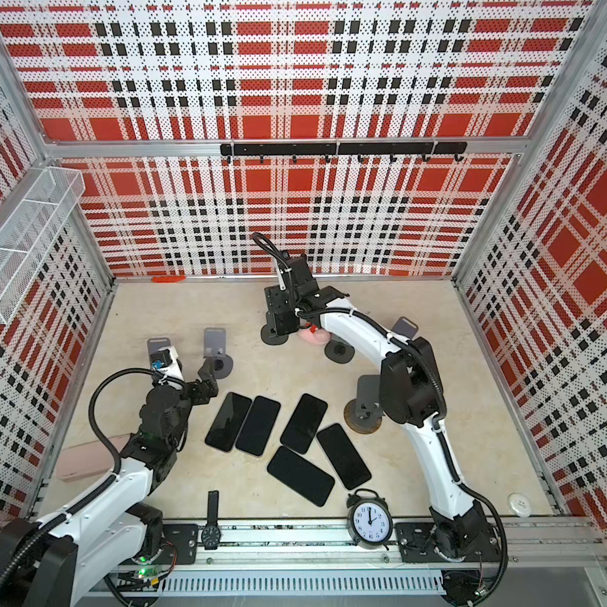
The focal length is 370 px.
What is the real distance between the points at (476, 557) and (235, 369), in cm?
66.3
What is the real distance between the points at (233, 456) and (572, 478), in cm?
75.5
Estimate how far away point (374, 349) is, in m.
0.630
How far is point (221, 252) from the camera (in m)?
1.221
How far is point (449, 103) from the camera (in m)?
0.852
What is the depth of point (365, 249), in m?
1.224
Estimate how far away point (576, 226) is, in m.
0.804
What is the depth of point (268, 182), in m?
1.007
